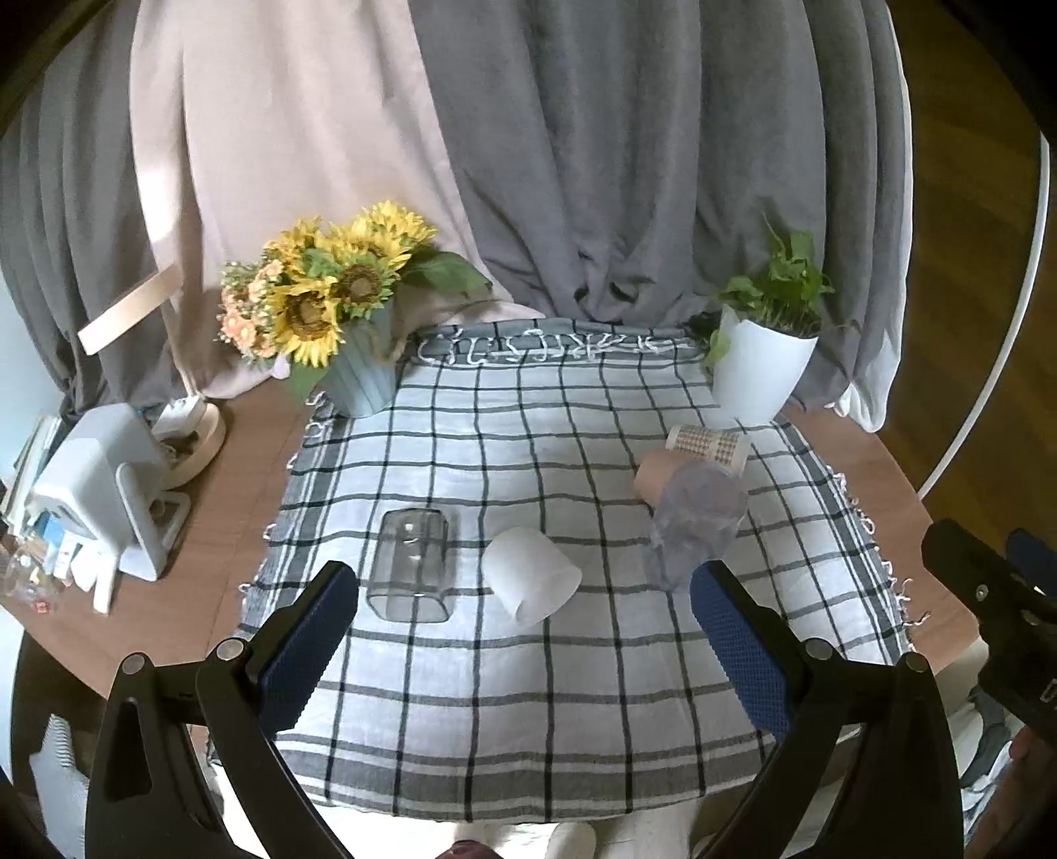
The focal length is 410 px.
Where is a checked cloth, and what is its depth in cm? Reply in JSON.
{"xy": [528, 713], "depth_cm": 27.6}
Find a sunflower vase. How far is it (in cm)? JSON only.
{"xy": [360, 376], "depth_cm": 48.9}
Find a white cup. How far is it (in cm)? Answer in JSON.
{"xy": [532, 575], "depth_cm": 30.0}
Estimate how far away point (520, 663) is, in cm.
30.8
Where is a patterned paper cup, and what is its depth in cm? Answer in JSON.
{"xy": [709, 445], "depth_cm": 41.0}
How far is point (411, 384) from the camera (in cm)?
59.4
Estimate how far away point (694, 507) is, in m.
0.28
